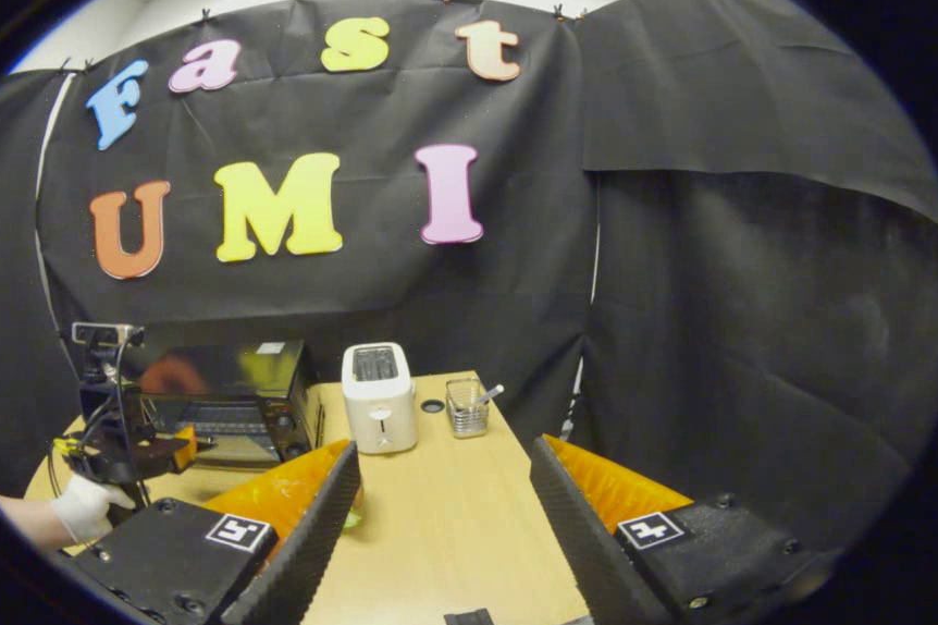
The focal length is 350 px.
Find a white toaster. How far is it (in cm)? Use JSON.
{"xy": [377, 387], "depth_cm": 57.2}
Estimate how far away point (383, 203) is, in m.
0.86
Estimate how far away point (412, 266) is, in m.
0.90
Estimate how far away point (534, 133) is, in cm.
83.6
